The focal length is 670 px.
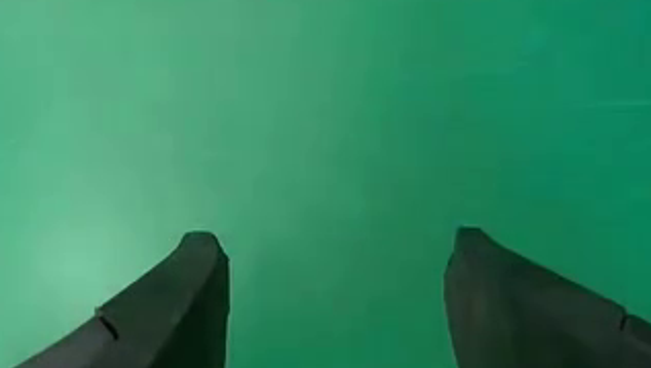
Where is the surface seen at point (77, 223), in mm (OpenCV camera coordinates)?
(-59, 9, 153)

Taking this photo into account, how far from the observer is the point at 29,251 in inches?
5.93

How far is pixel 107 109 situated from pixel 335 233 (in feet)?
0.21

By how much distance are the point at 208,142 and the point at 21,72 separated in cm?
5.1

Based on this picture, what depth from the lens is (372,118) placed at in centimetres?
16.6

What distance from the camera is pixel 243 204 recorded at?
158 millimetres

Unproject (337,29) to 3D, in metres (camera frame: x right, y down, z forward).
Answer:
(0.003, -0.040, 0.171)

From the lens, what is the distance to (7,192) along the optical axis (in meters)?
0.15

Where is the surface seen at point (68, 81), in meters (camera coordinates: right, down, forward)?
(-0.064, -0.026, 0.161)

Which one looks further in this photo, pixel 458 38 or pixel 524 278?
pixel 458 38

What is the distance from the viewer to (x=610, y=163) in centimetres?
17.0

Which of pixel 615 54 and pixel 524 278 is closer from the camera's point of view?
pixel 524 278

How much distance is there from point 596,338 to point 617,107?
117 millimetres

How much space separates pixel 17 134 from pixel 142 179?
0.03 meters

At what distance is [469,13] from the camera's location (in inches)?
6.90

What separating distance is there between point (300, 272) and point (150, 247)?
0.116 ft

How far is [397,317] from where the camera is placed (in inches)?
6.15

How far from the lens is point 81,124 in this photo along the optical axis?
159 millimetres

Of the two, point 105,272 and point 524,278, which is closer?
point 524,278

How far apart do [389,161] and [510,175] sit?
3.0 cm

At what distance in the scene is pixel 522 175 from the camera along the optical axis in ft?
0.55
